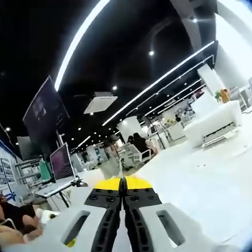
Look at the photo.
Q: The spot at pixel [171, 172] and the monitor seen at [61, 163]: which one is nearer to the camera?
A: the spot at pixel [171, 172]
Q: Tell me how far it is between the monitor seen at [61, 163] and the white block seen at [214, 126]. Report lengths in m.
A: 1.036 meters
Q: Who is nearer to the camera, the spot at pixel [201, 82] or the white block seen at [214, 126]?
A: the white block seen at [214, 126]
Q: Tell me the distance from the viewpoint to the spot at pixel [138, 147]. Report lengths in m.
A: 3.068 meters
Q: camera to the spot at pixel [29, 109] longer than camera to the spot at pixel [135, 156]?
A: no
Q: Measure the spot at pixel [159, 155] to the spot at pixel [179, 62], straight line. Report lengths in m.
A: 3.934 meters
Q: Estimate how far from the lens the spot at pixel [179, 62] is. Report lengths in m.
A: 3.304 meters
